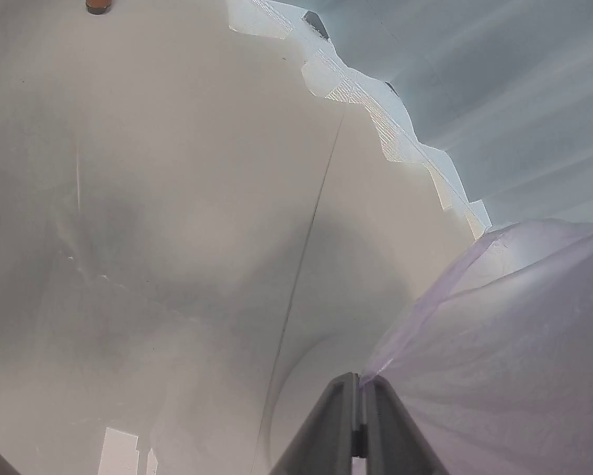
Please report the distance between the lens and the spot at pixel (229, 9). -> about 0.322 m
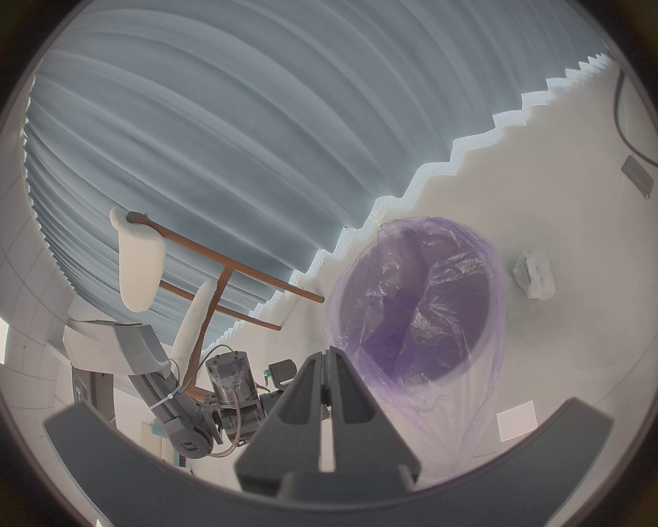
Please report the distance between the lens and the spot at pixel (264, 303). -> about 1.146 m
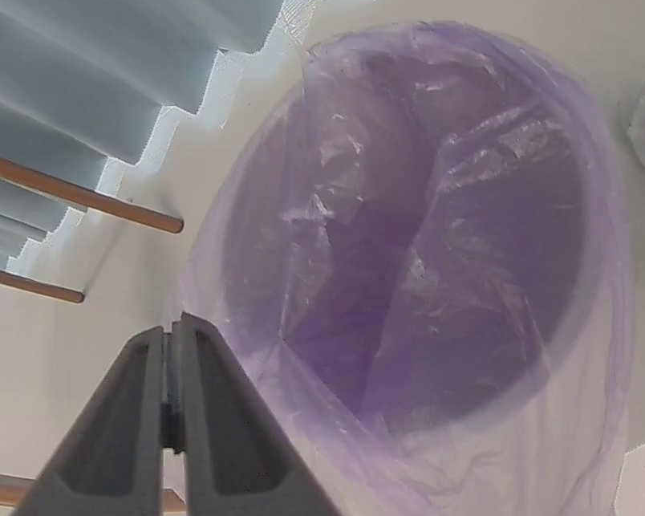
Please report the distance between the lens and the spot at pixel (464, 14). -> about 0.444 m
